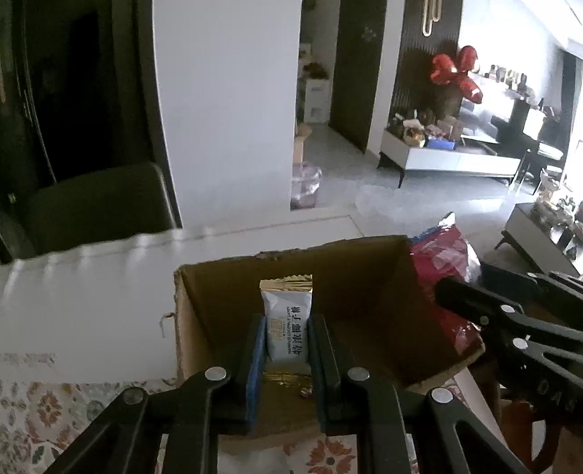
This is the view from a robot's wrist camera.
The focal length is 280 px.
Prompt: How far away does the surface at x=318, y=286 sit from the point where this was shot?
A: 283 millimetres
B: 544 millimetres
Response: A

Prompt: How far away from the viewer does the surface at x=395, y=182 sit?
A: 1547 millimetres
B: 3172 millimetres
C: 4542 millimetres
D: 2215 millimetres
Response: D

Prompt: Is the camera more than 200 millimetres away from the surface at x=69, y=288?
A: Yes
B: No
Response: A

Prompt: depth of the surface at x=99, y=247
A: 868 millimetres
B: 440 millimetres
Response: B

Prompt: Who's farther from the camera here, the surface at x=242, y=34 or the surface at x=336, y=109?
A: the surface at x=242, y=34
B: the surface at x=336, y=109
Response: B

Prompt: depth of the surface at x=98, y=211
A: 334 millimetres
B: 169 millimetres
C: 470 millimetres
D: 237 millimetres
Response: C

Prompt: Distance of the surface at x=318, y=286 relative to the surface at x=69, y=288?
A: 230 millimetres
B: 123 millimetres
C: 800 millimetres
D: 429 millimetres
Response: D

